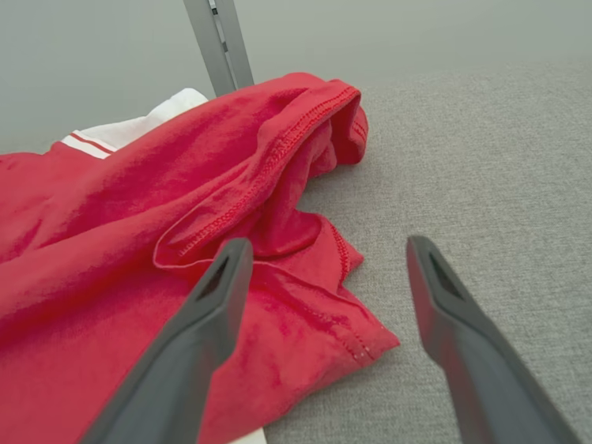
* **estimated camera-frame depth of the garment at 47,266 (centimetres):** 19
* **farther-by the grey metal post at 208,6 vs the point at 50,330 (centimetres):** 44
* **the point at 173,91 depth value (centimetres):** 72
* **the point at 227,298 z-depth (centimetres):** 9
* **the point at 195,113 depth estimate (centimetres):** 22
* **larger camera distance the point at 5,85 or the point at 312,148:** point at 5,85
